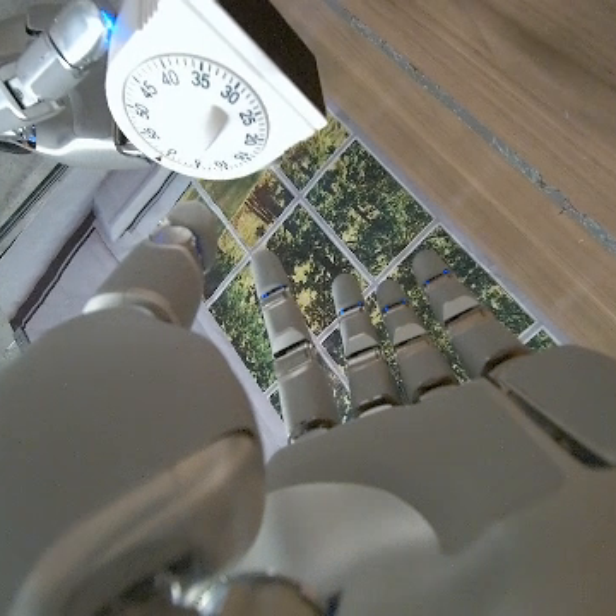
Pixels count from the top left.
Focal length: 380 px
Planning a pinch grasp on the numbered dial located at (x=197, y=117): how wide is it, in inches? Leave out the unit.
2.5

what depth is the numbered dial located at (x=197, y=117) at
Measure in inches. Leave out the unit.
7.0

